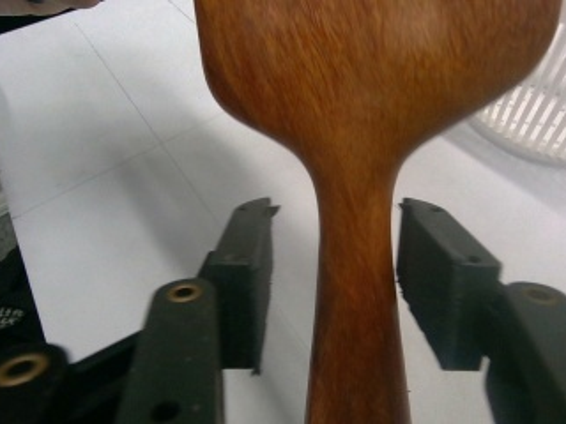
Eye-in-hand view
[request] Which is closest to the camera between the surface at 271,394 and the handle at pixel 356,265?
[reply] the handle at pixel 356,265
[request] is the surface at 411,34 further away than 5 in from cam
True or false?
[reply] false
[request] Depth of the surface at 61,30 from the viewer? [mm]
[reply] 397 mm
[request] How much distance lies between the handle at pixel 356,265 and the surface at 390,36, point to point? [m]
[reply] 0.050 m
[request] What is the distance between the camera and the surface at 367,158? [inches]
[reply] 3.4 in
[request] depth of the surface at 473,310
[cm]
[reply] 7.3 cm
